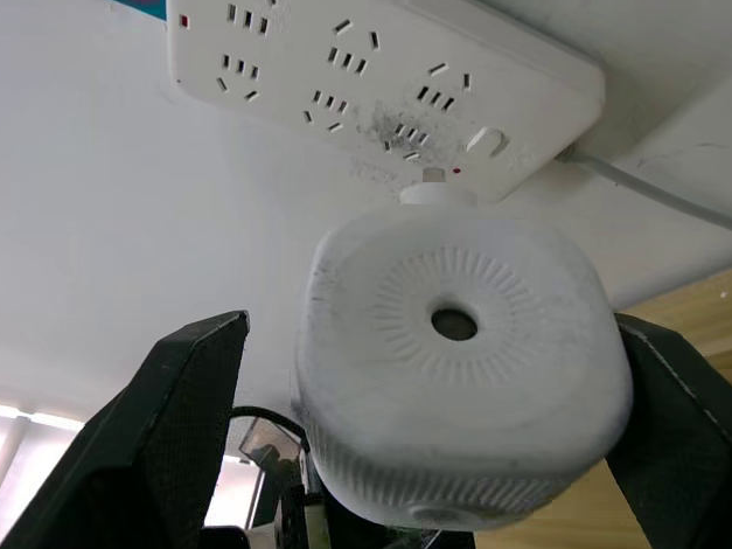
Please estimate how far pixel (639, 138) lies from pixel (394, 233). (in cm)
21.0 cm

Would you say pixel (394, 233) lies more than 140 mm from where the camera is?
no

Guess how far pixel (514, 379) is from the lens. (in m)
0.075 m

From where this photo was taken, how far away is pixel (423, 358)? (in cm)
7.7 cm

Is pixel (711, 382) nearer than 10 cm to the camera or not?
yes

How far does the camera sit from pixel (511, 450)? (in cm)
6.8 cm

